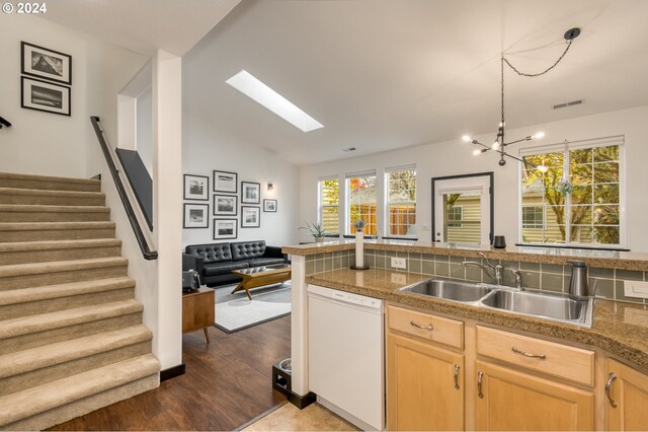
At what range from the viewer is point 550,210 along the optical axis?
4730 millimetres

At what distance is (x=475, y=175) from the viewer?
522 centimetres

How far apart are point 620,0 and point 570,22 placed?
1.11 feet

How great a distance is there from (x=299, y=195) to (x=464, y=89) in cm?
506

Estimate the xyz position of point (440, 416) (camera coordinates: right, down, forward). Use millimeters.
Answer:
(583, 997, 1507)

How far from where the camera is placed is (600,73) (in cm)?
347

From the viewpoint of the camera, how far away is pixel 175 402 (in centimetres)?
214

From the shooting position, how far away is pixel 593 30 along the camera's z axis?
2.90 m

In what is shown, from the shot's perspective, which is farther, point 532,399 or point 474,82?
point 474,82

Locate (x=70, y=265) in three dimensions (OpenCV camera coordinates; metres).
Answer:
(-2.17, 0.42, 2.58)

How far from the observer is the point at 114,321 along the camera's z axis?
2479 mm

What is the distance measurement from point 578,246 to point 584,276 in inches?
151

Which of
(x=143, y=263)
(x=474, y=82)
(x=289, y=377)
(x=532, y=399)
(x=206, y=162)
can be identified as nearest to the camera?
(x=532, y=399)

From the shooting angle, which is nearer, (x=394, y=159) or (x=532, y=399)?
(x=532, y=399)

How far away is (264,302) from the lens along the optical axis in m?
4.57

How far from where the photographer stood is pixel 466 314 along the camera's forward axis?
1.44 meters

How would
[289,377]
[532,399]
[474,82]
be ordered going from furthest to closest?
[474,82] → [289,377] → [532,399]

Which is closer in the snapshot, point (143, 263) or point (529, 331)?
point (529, 331)

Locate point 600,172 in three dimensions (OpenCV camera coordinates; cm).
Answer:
(397, -62, 433)

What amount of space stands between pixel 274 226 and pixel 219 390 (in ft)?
18.0

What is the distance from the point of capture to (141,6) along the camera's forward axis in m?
1.96

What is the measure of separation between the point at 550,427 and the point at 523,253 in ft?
2.89

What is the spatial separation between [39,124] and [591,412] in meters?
6.43
